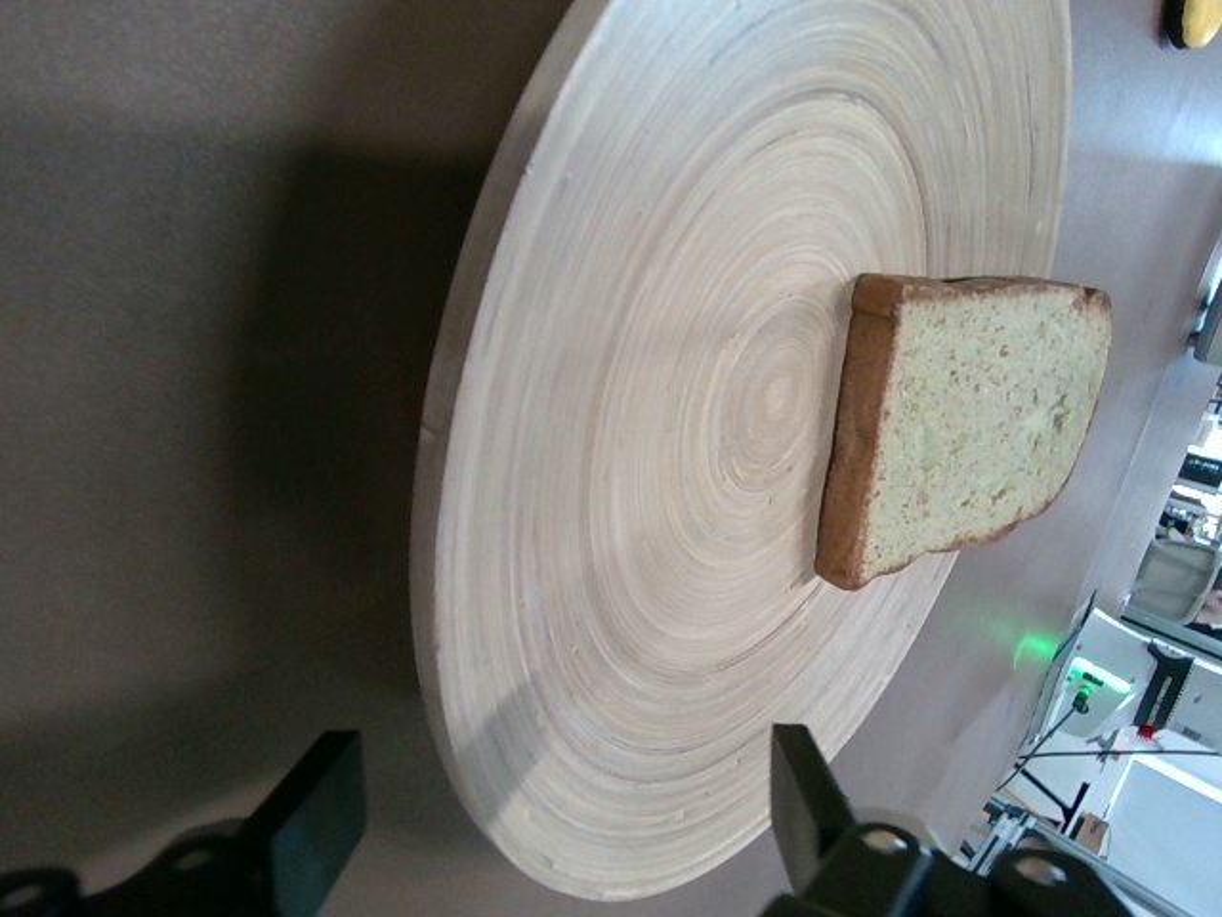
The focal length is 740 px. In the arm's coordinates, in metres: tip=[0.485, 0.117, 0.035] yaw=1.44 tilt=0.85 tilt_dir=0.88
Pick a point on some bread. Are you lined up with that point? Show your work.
Bread: pixel (974, 377)
Where the gripper would land if lowered straight down: (543, 723)
Gap right in the image ≈ 0.204 m
Gap up in the image ≈ 0.027 m
Image right, in the arm's axes = (cos(yaw), sin(yaw)) = (cos(1.44), sin(1.44)) = (0.130, 0.991)
Image up, in the arm's axes = (-sin(yaw), cos(yaw)) = (-0.991, 0.130)
Move = gap right * image right + gap up * image up = 0.204 * (0.130, 0.991) + 0.027 * (-0.991, 0.130) = (0.000, 0.206) m
Goal = tip + move = (0.485, 0.117) + (0.000, 0.206) = (0.485, 0.323) m
Length of the move = sqrt(0.000^2 + 0.206^2) = 0.206 m
Lined up (within 0.02 m)? 0.206 >= 0.02, so no
